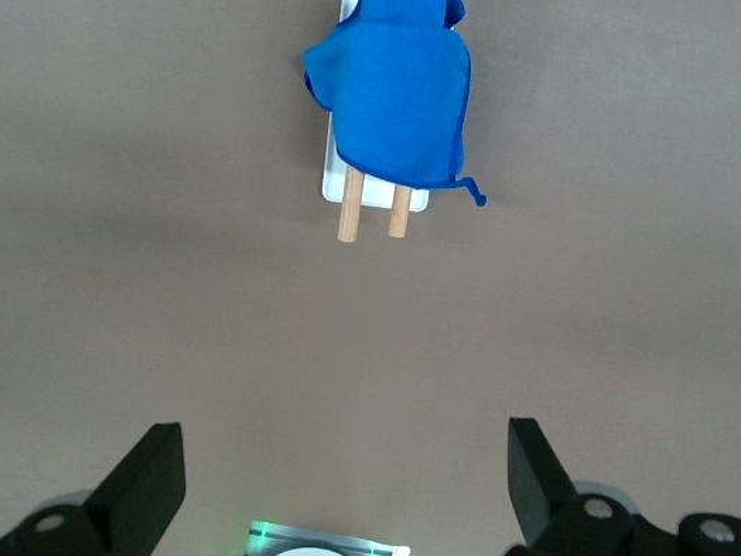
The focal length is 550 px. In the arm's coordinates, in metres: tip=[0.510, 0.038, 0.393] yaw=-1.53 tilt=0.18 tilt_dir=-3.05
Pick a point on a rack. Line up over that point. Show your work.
Rack: at (351, 184)
Spot straight below the gripper: (368, 181)
Offset right in the image ≈ -0.011 m
Offset up in the image ≈ 0.021 m
Image right, in the arm's axes = (cos(yaw), sin(yaw)) = (cos(-1.53), sin(-1.53)) = (0.041, -0.999)
Image up, in the arm's axes = (-sin(yaw), cos(yaw)) = (0.999, 0.041)
Move = offset right × image right + offset up × image up = -0.011 × (0.041, -0.999) + 0.021 × (0.999, 0.041) = (0.021, 0.012) m
Goal = tip + move = (0.510, 0.038) + (0.021, 0.012) = (0.531, 0.050) m
Distance to move = √(0.021² + 0.012²) = 0.024 m
Lined up before the move (within 0.02 m)? 0.024 ≥ 0.02, so no
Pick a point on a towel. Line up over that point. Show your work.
Towel: at (399, 98)
Spot straight below the gripper: (368, 181)
Offset right in the image ≈ 0.025 m
Offset up in the image ≈ 0.085 m
Image right, in the arm's axes = (cos(yaw), sin(yaw)) = (cos(-1.53), sin(-1.53)) = (0.041, -0.999)
Image up, in the arm's axes = (-sin(yaw), cos(yaw)) = (0.999, 0.041)
Move = offset right × image right + offset up × image up = 0.025 × (0.041, -0.999) + 0.085 × (0.999, 0.041) = (0.086, -0.021) m
Goal = tip + move = (0.510, 0.038) + (0.086, -0.021) = (0.596, 0.017) m
Distance to move = √(0.086² + (-0.021)²) = 0.089 m
Lined up before the move (within 0.02 m)? 0.089 ≥ 0.02, so no
